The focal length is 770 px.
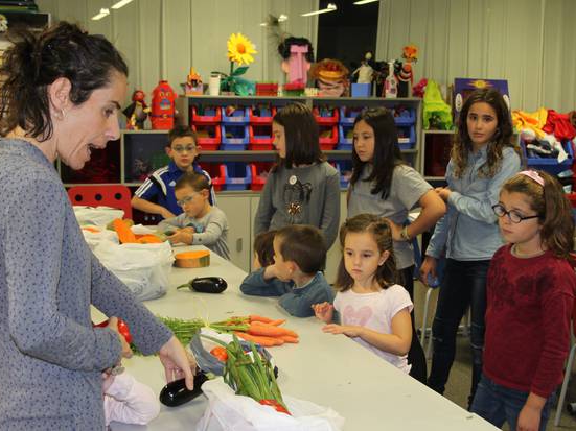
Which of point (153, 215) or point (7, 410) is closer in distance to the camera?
point (7, 410)

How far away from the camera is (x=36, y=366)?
1163 millimetres

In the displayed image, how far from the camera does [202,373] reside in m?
1.69

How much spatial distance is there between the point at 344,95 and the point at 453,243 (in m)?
3.70

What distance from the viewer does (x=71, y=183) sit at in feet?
19.3

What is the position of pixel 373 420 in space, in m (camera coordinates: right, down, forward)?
(0.17, 0.41, 1.53)

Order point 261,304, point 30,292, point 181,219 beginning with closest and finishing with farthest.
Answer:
point 30,292 → point 261,304 → point 181,219

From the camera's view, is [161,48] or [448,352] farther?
[161,48]

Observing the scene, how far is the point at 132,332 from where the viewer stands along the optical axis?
1.48 m

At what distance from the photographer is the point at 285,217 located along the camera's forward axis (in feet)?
11.4

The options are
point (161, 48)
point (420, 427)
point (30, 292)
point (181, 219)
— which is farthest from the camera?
point (161, 48)

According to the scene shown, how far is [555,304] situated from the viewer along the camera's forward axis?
6.78ft

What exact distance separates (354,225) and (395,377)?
0.72 meters

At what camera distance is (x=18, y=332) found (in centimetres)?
107

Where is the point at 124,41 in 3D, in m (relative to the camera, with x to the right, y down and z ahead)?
(-1.33, -1.42, 6.29)

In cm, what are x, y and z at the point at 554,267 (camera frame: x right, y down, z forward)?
(74, 15, 211)

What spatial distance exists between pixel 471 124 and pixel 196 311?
1.27m

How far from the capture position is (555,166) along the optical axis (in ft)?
21.4

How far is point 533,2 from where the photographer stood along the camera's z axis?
7264mm

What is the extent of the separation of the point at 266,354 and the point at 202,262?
145cm

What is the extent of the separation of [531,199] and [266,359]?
97 centimetres

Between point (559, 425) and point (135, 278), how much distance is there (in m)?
1.98

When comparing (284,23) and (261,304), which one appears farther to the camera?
(284,23)
